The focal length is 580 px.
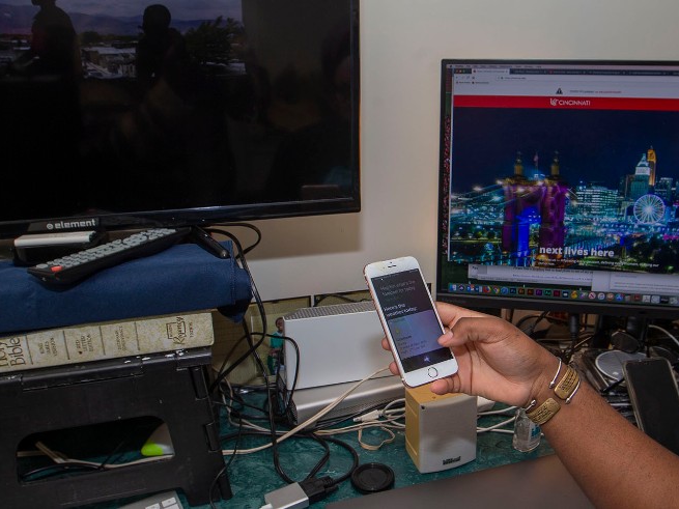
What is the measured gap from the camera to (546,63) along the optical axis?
855mm

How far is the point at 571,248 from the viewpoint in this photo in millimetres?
914

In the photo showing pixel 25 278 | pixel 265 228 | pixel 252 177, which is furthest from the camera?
pixel 265 228

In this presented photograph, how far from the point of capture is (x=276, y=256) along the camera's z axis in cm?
107

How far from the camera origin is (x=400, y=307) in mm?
786

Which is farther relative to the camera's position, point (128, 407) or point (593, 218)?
point (593, 218)

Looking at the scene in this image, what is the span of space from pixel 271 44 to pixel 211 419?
1.71 feet

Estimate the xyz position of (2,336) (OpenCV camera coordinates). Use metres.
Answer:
(-0.39, 0.10, 0.72)

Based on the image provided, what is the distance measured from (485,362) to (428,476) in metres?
0.18

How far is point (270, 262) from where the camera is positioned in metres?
1.07

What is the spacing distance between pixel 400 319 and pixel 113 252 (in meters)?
0.38

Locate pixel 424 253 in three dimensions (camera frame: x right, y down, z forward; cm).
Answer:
(17, 0, 113)

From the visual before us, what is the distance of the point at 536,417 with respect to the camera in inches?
29.0

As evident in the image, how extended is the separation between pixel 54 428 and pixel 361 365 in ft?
1.43

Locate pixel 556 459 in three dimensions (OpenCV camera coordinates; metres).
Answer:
(0.31, 0.29, 0.79)

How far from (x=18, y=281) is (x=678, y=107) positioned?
0.93 meters

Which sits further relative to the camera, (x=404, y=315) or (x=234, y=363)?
(x=234, y=363)

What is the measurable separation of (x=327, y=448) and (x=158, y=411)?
25 cm

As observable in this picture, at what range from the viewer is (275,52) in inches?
32.9

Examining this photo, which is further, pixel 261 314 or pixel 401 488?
pixel 261 314

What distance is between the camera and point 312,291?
43.7 inches

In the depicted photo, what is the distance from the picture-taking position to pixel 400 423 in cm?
90

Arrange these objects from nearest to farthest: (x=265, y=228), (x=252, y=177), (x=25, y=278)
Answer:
(x=25, y=278) → (x=252, y=177) → (x=265, y=228)
